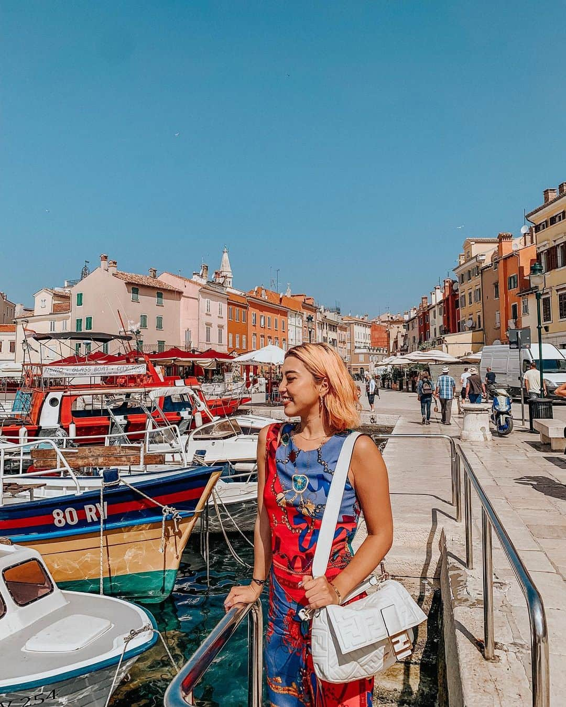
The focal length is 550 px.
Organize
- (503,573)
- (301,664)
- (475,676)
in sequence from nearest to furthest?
(301,664) < (475,676) < (503,573)

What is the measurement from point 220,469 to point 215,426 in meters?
4.34

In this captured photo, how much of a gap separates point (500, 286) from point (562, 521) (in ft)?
148

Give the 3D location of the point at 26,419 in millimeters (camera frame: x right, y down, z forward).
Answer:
(-8485, 2184, 18203)

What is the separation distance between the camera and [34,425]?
16.3 m

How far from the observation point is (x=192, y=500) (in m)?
7.71

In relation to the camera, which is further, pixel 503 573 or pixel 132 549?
pixel 132 549

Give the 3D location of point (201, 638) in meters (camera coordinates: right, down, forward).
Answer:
(-1.00, 3.51, 6.78)

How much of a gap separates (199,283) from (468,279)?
27179mm

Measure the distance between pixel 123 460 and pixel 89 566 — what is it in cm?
212

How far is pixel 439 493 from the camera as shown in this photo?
24.8ft

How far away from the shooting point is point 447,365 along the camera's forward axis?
41.6 metres

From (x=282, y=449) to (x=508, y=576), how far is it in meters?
3.11

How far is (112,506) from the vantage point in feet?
24.3

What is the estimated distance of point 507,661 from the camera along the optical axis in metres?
2.97

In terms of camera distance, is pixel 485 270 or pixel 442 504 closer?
pixel 442 504

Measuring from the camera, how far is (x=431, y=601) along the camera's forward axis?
17.3ft

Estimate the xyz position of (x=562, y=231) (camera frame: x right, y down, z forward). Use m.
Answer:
(18.32, -8.00, 36.06)

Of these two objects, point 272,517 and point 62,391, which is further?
point 62,391

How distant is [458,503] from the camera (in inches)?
235

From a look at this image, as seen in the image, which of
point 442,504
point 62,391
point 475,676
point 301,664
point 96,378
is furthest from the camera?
point 96,378

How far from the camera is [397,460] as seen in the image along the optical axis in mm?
10992

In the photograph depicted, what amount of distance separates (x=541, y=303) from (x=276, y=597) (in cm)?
4281
